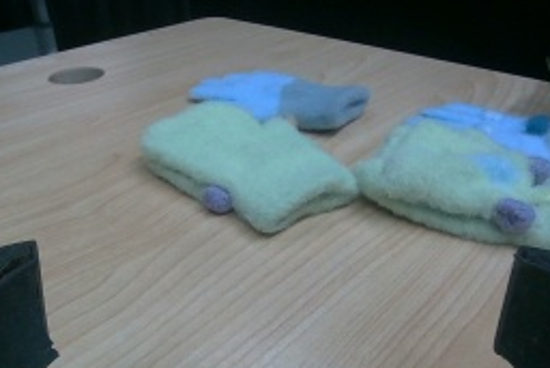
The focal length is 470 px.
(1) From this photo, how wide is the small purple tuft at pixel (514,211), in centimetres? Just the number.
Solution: 1.5
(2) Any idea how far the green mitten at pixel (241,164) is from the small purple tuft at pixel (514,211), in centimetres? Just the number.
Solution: 12.5
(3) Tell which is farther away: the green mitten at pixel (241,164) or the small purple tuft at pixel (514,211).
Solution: green mitten
